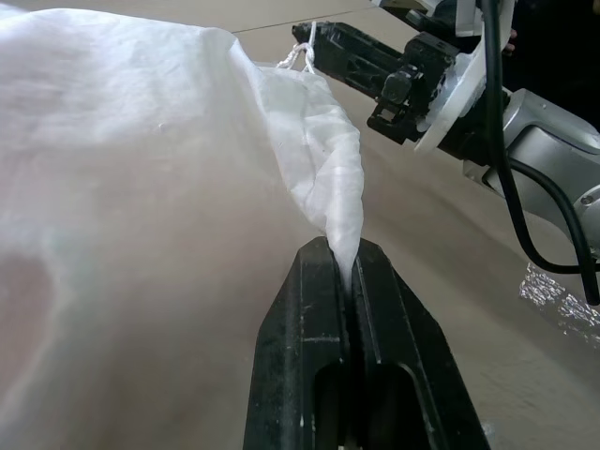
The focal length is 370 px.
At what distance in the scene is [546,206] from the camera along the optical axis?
189 millimetres

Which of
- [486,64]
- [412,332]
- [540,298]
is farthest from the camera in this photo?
[540,298]

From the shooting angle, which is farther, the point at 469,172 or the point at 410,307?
the point at 469,172

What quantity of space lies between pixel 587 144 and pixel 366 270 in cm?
17.2

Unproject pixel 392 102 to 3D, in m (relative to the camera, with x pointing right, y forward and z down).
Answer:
(0.046, 0.183, -0.061)

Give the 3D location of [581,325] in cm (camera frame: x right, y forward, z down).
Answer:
(17.9, 23.2, 6.3)

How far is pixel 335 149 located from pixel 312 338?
0.06m

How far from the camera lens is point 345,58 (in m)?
0.19

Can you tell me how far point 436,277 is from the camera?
210 millimetres

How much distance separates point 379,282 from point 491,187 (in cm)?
16.9

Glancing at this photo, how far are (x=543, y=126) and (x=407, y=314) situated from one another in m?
0.17

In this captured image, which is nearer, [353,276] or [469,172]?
[353,276]

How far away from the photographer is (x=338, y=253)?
0.08 metres

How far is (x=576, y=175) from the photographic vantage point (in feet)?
0.58

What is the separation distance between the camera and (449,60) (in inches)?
6.77

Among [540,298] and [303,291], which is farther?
[540,298]

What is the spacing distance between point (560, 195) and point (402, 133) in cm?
8.2

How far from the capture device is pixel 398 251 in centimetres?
21.0

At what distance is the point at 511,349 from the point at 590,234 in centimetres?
7.1

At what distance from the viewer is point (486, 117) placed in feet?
0.60

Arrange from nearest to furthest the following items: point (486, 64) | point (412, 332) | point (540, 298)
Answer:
point (412, 332)
point (486, 64)
point (540, 298)

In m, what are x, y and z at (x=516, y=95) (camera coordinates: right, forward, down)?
(0.112, 0.189, -0.068)

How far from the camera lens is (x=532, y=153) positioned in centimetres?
18.1
